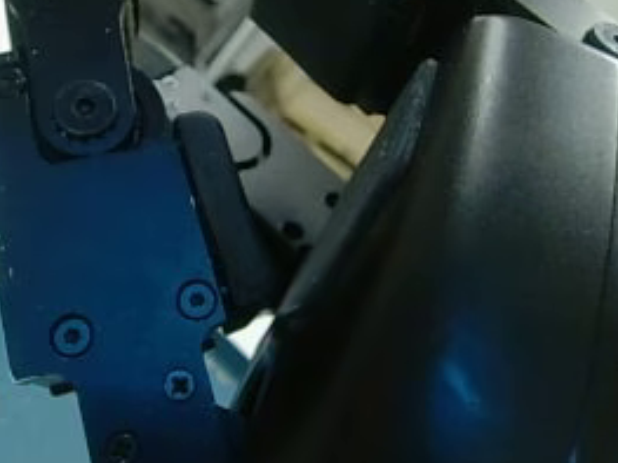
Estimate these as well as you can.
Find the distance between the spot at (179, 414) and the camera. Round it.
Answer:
Close to 8cm.
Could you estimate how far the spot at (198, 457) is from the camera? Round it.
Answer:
Somewhere near 8cm.
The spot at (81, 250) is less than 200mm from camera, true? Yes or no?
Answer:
yes
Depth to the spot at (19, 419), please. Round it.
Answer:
It's roughly 23cm from the lens.
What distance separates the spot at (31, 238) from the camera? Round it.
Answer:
Roughly 8cm from the viewpoint.
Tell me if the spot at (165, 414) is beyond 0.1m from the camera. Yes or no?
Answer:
no
